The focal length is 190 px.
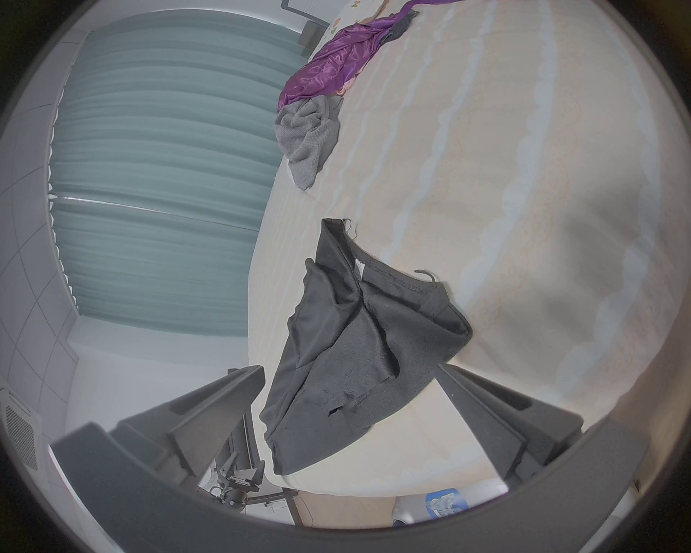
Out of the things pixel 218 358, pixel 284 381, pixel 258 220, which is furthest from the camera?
pixel 218 358

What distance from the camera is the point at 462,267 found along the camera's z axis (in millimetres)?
107

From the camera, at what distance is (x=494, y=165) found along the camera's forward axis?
0.089 meters

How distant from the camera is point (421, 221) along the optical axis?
0.139 meters

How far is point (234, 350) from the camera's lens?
86.88 inches

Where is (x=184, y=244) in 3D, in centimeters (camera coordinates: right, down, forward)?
(-149.6, -30.3, 138.7)

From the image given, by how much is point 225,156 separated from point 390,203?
162.0 cm

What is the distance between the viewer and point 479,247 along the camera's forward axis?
3.85 inches

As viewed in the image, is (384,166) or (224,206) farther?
(224,206)

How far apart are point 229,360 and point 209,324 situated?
1.725 ft

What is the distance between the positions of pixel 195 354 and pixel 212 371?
1.012ft

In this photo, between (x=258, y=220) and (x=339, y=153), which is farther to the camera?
(x=258, y=220)

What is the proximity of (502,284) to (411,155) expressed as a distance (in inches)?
5.47

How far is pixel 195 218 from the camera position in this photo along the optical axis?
51.68 inches

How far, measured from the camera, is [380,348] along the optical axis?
14.0 centimetres

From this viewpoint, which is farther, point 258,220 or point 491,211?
point 258,220

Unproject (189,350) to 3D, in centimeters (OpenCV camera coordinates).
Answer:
(-199.2, 93.4, 186.2)

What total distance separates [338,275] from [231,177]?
1.598 metres

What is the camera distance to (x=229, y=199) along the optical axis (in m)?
1.354

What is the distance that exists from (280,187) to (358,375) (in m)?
0.879

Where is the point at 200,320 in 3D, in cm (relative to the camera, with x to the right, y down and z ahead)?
(-181.3, 54.2, 195.1)

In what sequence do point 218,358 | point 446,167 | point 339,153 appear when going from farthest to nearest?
point 218,358 > point 339,153 > point 446,167

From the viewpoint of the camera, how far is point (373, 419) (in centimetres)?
13.5
